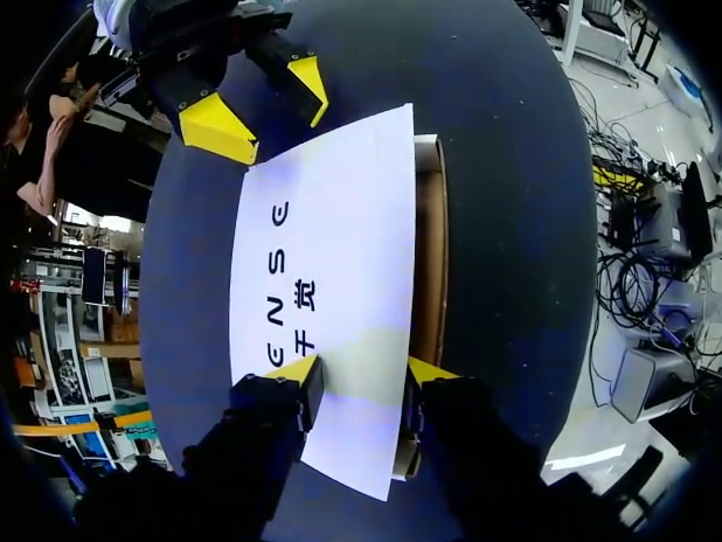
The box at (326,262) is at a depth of 4.7 inches.
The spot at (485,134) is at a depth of 5.4 inches.
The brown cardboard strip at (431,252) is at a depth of 5.6 inches.
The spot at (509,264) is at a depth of 5.1 inches.
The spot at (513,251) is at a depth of 5.1 inches.
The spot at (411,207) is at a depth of 3.8 inches.
